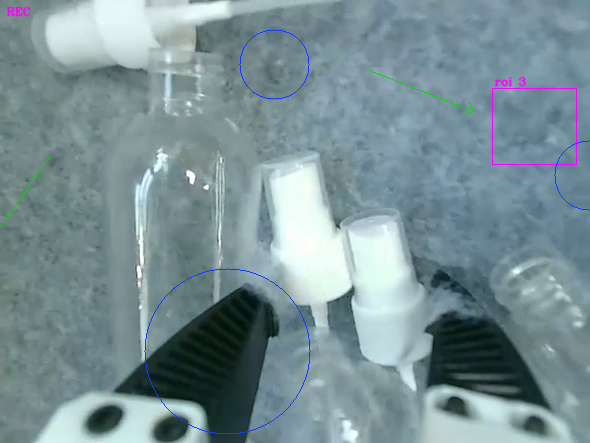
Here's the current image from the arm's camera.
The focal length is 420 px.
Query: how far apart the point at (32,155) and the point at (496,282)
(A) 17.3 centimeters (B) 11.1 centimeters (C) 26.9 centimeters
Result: A
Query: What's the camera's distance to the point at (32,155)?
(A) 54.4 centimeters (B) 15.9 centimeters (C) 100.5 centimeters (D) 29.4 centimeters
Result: B
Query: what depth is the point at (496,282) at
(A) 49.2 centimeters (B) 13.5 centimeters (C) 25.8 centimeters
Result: B
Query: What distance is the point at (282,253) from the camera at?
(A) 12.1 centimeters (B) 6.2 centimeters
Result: A
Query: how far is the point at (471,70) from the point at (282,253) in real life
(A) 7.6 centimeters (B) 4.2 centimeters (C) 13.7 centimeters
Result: A
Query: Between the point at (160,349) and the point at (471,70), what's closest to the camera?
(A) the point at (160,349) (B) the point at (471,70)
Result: A
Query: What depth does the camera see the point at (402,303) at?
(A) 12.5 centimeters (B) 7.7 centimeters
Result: A
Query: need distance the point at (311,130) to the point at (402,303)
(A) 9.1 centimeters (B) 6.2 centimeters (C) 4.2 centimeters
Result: B
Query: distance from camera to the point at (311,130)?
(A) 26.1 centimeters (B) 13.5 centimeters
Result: B
